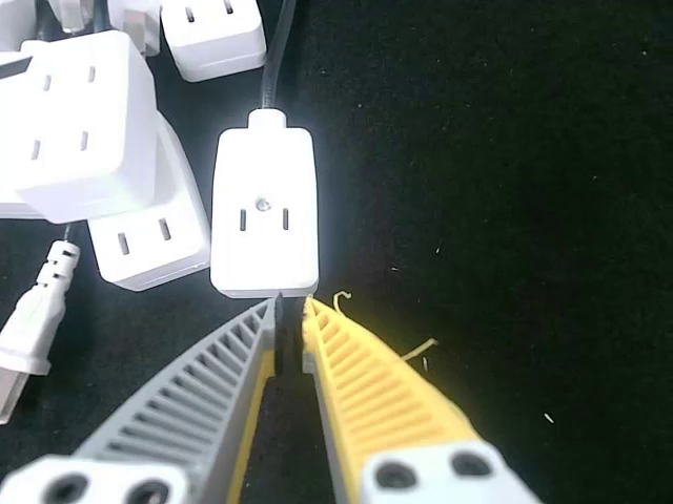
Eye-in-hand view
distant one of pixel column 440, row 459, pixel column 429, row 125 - Pixel column 429, row 125
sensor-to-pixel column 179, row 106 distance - 17 centimetres
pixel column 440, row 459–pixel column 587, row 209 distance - 12 centimetres
